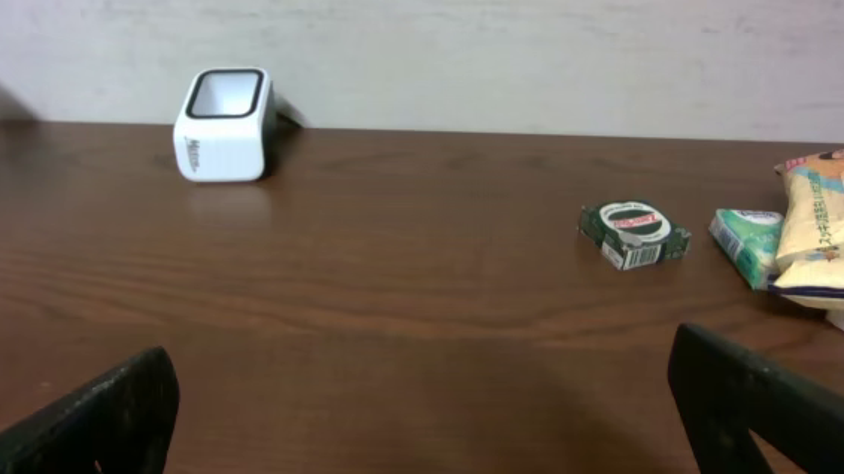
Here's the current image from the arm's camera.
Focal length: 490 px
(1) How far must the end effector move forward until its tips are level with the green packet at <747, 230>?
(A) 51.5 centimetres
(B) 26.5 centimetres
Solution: (B)
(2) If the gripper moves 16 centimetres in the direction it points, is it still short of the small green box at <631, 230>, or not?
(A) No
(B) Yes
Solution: (B)
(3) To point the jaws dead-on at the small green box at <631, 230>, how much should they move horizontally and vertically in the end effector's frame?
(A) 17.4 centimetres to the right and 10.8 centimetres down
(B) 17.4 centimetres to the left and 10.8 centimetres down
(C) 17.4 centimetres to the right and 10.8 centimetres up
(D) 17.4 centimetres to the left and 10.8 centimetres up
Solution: (A)
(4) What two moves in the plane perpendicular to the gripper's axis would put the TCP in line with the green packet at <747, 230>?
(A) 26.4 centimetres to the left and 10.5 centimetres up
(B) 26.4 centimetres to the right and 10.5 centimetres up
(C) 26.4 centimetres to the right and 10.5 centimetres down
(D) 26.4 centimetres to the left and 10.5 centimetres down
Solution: (C)
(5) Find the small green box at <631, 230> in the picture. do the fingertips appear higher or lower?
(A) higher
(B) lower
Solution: (B)
